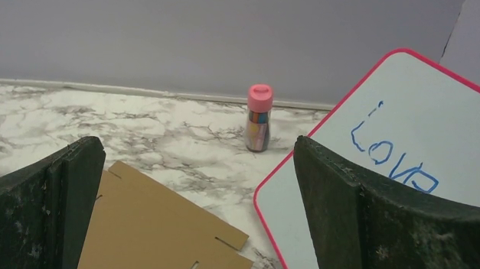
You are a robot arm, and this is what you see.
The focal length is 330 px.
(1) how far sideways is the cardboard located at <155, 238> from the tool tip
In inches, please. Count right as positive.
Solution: -2.8
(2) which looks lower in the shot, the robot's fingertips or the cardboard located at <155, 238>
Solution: the cardboard located at <155, 238>
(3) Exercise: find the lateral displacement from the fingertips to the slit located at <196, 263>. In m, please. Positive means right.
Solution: -0.011
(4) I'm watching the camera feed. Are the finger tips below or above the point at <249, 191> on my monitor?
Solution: above
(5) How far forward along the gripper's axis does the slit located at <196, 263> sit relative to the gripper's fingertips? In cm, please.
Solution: 3.8
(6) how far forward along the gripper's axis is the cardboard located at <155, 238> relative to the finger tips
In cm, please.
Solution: 7.4
